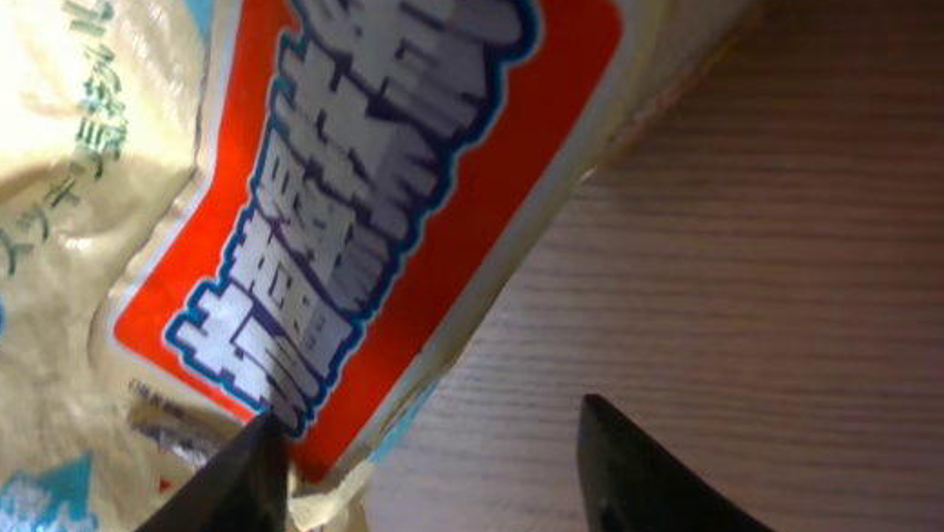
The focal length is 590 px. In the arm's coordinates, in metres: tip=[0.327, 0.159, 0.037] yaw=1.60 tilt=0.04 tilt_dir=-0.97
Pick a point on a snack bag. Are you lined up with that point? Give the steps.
Snack bag: pixel (235, 137)
Going straight down, the gripper lands at: (425, 301)
Error right in the picture ≈ -0.029 m
Error up in the picture ≈ 0.047 m
Picture right, in the arm's axes = (cos(yaw), sin(yaw)) = (cos(1.60), sin(1.60)) = (-0.029, 1.000)
Picture up, in the arm's axes = (-sin(yaw), cos(yaw)) = (-1.000, -0.029)
Move = error right · picture right + error up · picture up = -0.029 · (-0.029, 1.000) + 0.047 · (-1.000, -0.029) = (-0.046, -0.030) m
Goal = tip + move = (0.327, 0.159) + (-0.046, -0.030) = (0.281, 0.129) m
Distance to move = √((-0.046)² + (-0.030)²) = 0.055 m
Lined up (within 0.02 m)? 0.055 ≥ 0.02, so no
